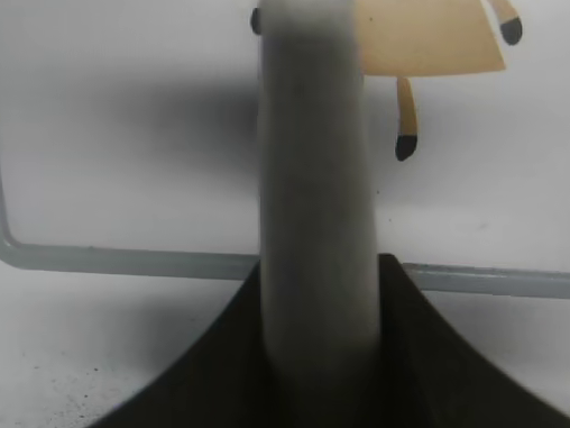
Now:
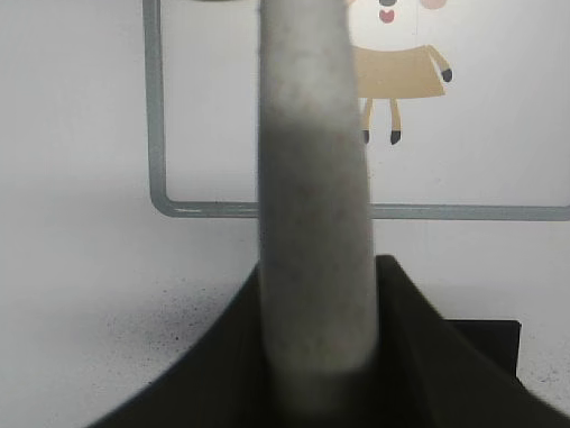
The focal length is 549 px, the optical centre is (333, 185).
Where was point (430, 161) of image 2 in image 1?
[470, 192]
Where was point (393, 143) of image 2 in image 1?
[402, 157]
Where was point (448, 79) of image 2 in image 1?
[513, 38]
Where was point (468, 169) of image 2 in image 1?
[542, 208]
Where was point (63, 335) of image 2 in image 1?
out of view
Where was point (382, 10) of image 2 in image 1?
out of view
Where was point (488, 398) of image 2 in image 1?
on the gripper
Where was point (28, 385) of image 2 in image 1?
out of view
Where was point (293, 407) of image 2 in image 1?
moved
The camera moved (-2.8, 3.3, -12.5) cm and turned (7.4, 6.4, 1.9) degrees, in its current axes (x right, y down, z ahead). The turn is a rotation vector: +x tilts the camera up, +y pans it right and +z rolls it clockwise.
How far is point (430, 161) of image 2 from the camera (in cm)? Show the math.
Same point in image 1: (470, 192)
Lens distortion: small
With the camera's turn undone = (470, 192) rotated by (-7.4, -6.4, -1.9) degrees = (409, 259)
Shift in y = 259 - 161 = 98 px
Pixels from centre = 259 - 185 = 74 px
Depth = (focal length × move down - pixels from centre × move ahead) / shift = (549 × 3.3 - 74 × (-12.5)) / 98 = (1811.7 - (-925)) / 98 = 2736.7 / 98 = 27.9 cm
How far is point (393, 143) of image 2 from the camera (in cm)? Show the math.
Same point in image 1: (402, 157)
Lens distortion: small
With the camera's turn undone = (402, 157) rotated by (-7.4, -6.4, -1.9) degrees = (341, 227)
Shift in y = 227 - 143 = 84 px
Pixels from centre = 227 - 185 = 42 px
Depth = (focal length × move down - pixels from centre × move ahead) / shift = (549 × 3.3 - 42 × (-12.5)) / 84 = (1811.7 - (-525)) / 84 = 2336.7 / 84 = 27.8 cm
